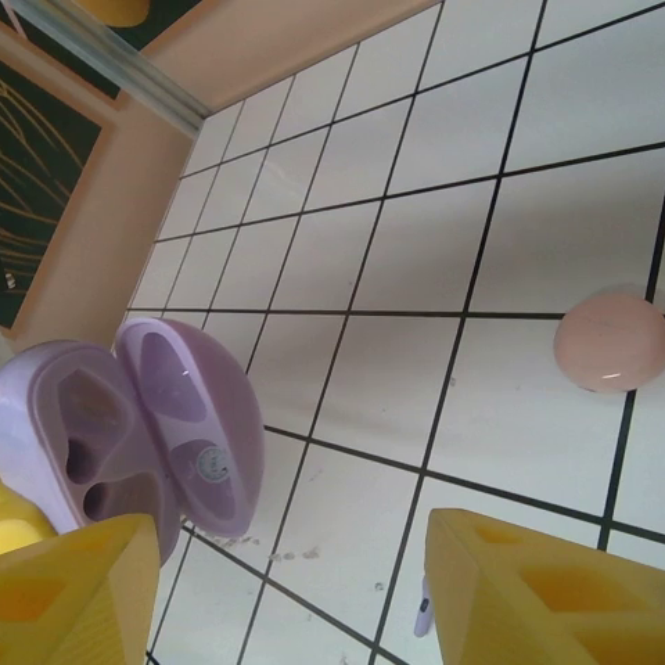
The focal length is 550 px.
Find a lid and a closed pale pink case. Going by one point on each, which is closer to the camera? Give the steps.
Lid: pixel (194, 423), depth ≈ 10.6 cm
Closed pale pink case: pixel (611, 341), depth ≈ 25.2 cm
Compare the depths: 10.6 < 25.2
Answer: lid
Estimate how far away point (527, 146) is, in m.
0.354
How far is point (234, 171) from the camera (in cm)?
65.2
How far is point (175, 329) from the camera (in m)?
0.100
